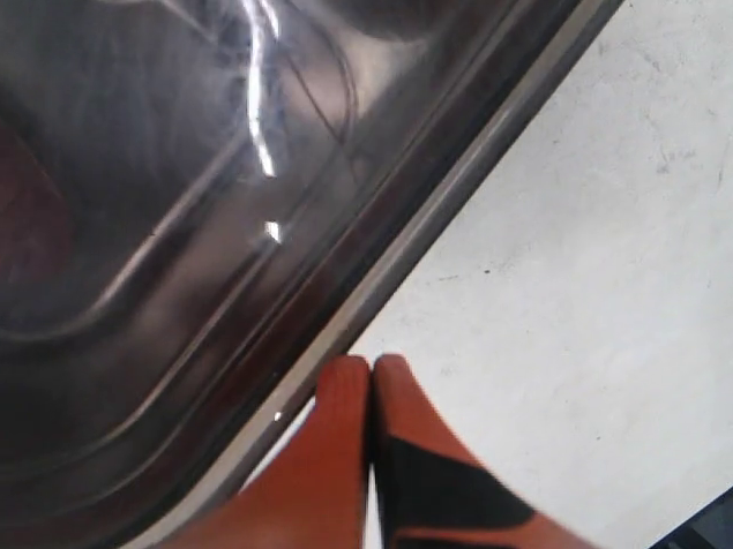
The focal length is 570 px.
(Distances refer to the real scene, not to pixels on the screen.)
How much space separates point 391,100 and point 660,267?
0.168m

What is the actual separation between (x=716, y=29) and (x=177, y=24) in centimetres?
22.2

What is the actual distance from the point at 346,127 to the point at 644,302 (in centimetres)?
18.0

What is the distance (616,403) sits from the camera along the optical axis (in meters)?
0.298

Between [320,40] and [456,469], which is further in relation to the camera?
[320,40]

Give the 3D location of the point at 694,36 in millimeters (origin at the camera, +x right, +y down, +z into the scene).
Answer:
(138, -100, 238)

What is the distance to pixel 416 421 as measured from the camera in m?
0.089

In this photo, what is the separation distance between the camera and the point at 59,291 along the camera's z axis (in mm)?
167

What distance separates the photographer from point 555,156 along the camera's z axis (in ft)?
0.748

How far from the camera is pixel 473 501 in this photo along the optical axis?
6.9cm

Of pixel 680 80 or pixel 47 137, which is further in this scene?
pixel 680 80

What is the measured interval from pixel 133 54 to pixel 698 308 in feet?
0.950

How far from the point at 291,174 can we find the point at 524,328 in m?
0.128

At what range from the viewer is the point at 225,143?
0.573 feet

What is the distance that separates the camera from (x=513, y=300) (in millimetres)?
244

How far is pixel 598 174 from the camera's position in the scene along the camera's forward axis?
0.241 meters

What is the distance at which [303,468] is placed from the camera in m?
0.076

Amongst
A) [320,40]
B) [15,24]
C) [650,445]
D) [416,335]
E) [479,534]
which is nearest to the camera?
[479,534]

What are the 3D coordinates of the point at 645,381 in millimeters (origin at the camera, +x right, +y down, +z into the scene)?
(146, 55, 302)

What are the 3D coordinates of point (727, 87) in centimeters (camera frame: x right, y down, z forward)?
(16.3, -8.5, 25.6)

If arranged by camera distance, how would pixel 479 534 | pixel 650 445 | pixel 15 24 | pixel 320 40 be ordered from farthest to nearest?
pixel 650 445
pixel 320 40
pixel 15 24
pixel 479 534

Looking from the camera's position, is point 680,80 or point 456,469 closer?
point 456,469
